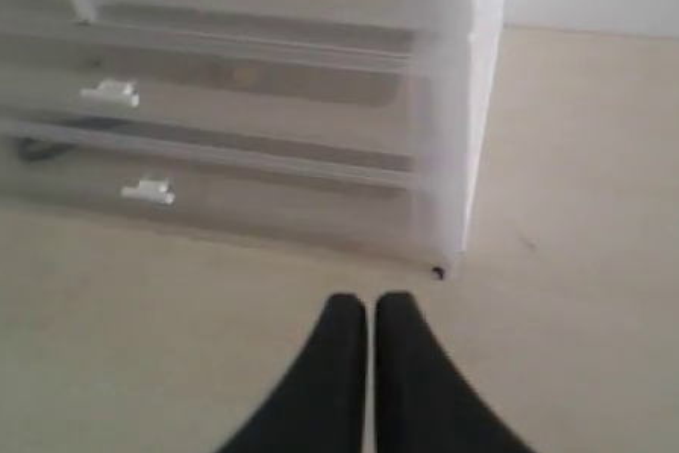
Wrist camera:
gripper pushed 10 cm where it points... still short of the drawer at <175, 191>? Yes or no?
yes
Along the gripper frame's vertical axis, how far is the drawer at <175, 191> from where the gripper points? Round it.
0.11 m down
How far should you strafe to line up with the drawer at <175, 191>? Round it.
0.12 m left
